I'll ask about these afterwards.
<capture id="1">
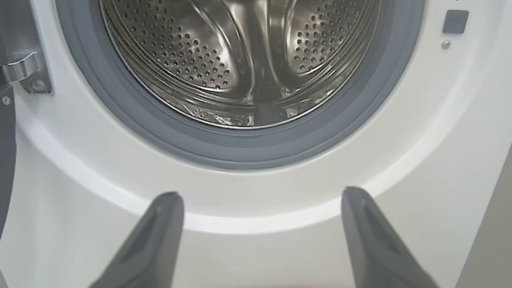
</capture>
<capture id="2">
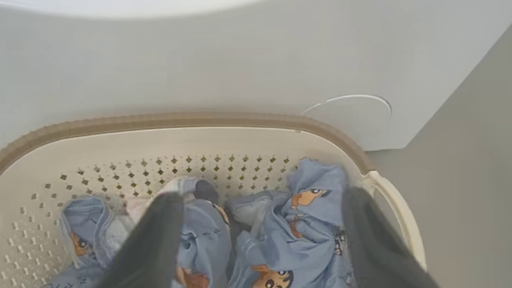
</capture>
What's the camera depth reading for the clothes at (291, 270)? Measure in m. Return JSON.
{"answer_m": 0.299}

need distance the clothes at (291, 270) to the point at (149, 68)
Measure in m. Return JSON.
{"answer_m": 0.178}

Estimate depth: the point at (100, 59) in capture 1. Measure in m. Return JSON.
{"answer_m": 0.369}

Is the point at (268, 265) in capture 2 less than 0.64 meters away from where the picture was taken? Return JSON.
{"answer": true}

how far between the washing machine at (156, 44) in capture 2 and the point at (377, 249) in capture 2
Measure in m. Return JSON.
{"answer_m": 0.224}

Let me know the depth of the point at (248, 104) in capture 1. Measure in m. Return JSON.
{"answer_m": 0.437}

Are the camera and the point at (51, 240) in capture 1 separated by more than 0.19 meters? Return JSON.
{"answer": true}

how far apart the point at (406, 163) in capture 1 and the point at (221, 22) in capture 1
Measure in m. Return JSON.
{"answer_m": 0.248}

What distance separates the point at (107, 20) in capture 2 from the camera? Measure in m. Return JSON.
{"answer_m": 0.242}

